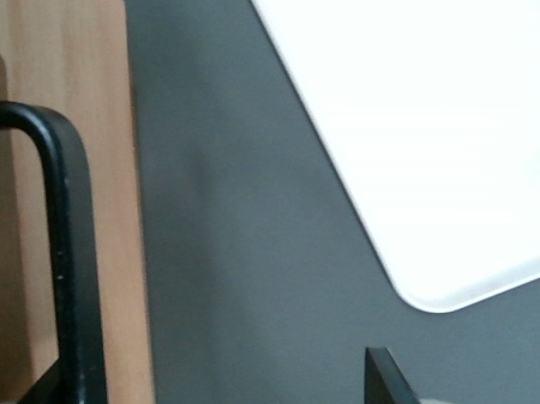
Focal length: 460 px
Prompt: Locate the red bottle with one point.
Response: I can't spot any red bottle.

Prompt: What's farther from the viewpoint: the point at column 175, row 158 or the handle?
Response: The point at column 175, row 158, I'd say.

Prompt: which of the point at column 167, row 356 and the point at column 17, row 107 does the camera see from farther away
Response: The point at column 167, row 356.

